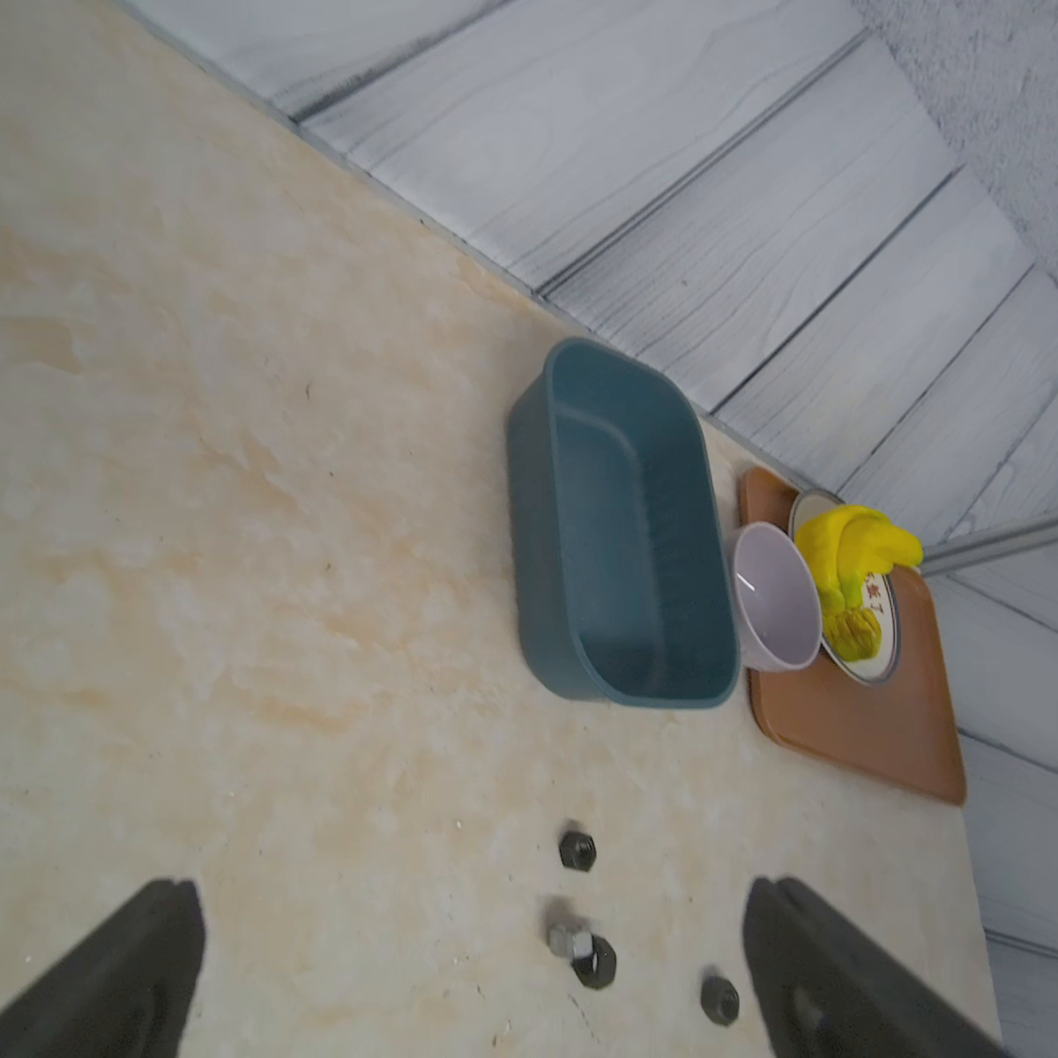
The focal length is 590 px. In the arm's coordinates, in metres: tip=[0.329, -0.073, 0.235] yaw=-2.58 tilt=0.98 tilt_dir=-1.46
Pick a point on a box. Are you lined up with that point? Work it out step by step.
Box: at (623, 532)
Going straight down, the gripper lands at: (187, 839)
Error right in the image: about 0.305 m
Error up in the image: about 0.211 m
Image right, in the arm's axes = (cos(yaw), sin(yaw)) = (cos(-2.58), sin(-2.58)) = (-0.846, -0.533)
Image up, in the arm's axes = (-sin(yaw), cos(yaw)) = (0.533, -0.846)
Move = error right * image right + error up * image up = 0.305 * (-0.846, -0.533) + 0.211 * (0.533, -0.846) = (-0.146, -0.341) m
Goal = tip + move = (0.329, -0.073) + (-0.146, -0.341) = (0.183, -0.414) m
Distance to move = sqrt((-0.146)^2 + (-0.341)^2) = 0.371 m
Lined up (within 0.02 m)? 0.371 >= 0.02, so no
